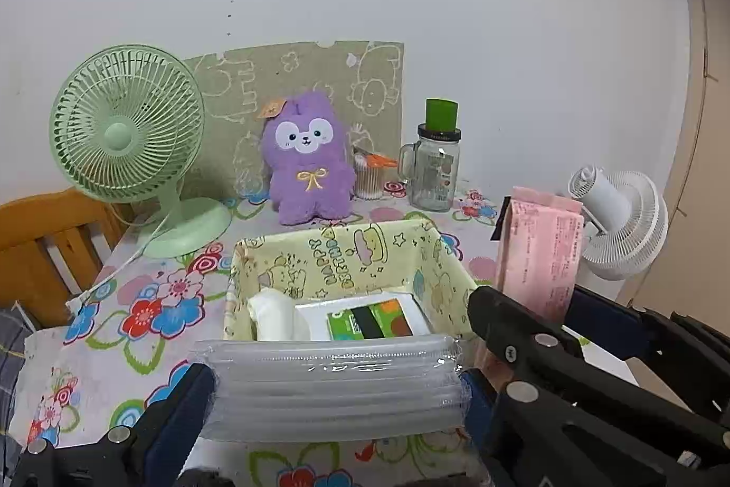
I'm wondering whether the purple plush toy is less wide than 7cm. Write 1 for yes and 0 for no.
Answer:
0
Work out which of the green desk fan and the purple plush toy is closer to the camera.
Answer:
green desk fan
